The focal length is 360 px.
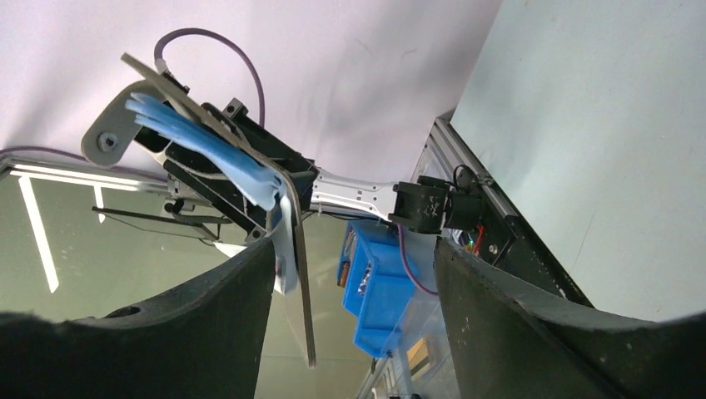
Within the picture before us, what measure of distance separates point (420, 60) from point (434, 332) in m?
0.553

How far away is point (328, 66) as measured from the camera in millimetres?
744

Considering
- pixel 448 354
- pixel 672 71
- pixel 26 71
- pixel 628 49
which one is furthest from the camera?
pixel 26 71

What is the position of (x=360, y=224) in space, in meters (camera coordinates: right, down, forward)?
(0.014, 0.063, 0.980)

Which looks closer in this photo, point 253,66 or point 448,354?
point 448,354

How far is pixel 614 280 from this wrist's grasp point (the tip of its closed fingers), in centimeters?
34.5

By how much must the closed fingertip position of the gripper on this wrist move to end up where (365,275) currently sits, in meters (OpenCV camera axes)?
(0.025, 0.168, 0.742)

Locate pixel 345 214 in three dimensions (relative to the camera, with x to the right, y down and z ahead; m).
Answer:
(-0.029, 0.038, 0.975)

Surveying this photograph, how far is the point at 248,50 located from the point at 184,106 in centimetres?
63.7

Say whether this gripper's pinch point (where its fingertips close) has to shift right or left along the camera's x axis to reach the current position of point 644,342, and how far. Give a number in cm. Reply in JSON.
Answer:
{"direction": "right", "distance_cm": 3.7}

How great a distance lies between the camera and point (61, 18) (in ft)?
2.120

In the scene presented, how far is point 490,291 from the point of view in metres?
0.088

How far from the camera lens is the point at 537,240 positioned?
0.484 metres

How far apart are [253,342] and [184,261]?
4.227ft

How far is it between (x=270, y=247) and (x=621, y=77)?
0.439 m

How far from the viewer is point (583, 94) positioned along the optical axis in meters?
0.436

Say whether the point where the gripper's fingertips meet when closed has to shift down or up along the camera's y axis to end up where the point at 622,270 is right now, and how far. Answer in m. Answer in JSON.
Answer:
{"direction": "down", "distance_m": 0.053}

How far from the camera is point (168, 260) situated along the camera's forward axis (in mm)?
1245

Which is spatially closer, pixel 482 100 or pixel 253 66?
pixel 482 100

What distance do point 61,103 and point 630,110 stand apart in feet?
3.206

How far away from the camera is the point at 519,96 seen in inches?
21.90

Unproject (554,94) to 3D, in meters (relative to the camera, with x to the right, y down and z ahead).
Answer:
(0.271, -0.146, 0.486)

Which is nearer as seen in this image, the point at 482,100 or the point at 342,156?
the point at 482,100

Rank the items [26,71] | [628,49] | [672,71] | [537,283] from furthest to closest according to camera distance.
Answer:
[26,71]
[537,283]
[628,49]
[672,71]

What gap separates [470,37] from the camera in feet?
2.407

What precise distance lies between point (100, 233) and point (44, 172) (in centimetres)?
36.9

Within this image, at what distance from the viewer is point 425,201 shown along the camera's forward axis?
21.15 inches
